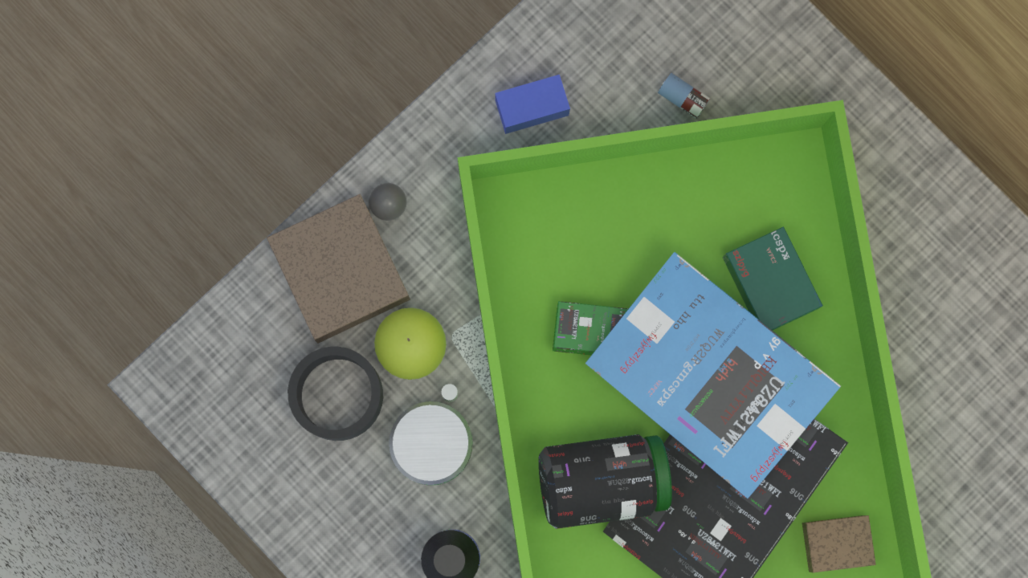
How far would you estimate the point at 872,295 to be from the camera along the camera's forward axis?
1707 mm

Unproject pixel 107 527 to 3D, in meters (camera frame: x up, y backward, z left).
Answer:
(-0.259, -1.831, 0.441)

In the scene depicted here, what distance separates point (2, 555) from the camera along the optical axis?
4.522ft

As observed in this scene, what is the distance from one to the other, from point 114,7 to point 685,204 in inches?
44.97

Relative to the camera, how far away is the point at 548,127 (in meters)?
1.80

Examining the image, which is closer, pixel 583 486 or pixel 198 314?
pixel 583 486

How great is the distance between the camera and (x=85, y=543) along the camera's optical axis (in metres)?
1.68

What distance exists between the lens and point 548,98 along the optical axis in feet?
5.82

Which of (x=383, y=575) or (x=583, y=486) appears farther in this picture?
(x=383, y=575)

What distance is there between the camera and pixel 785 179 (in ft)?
5.89

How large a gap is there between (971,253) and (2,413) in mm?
1421

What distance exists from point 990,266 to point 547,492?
1.773 feet

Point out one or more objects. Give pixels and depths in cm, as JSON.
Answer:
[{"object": "battery", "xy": [683, 95], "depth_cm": 178.3}]

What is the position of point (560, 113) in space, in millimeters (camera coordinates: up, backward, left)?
(185, -1782, -49)

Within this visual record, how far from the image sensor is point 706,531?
1.69 metres

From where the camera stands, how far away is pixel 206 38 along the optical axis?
2545mm

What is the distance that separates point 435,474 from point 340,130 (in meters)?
0.93
